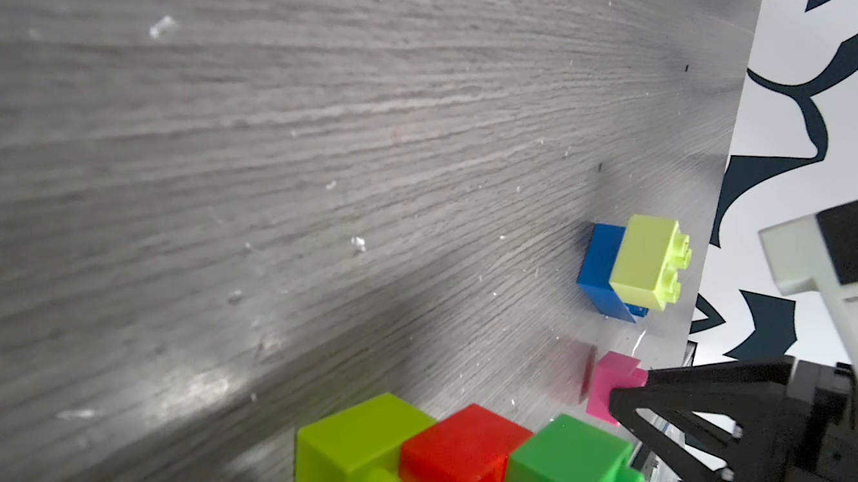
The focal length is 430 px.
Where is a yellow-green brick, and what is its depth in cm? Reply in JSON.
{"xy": [655, 252], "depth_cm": 19.2}
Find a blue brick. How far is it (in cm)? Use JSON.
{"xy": [608, 236], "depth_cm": 21.3}
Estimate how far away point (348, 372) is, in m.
0.11
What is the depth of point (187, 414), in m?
0.08
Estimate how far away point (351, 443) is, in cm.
9.5
